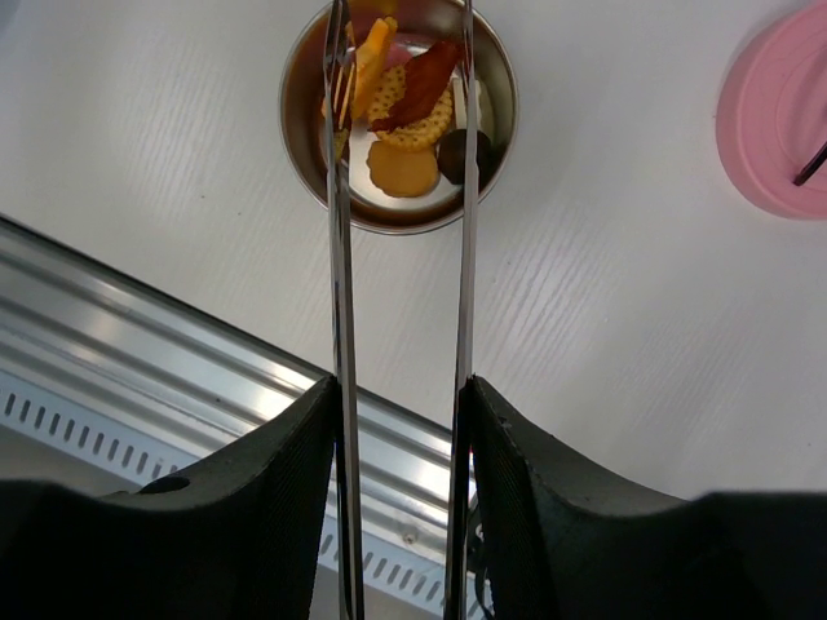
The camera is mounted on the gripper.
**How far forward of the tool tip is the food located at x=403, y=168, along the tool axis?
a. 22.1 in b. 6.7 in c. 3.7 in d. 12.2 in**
b

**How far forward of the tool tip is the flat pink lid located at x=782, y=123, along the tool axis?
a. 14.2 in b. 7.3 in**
b

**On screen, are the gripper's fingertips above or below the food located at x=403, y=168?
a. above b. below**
b

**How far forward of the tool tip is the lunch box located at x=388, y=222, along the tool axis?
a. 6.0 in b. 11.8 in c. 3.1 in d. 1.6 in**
a

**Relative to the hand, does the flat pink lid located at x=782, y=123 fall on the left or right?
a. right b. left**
a

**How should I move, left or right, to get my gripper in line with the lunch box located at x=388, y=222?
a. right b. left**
b

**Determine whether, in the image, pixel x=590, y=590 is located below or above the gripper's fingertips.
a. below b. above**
a

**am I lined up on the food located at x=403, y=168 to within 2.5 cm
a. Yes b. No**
b

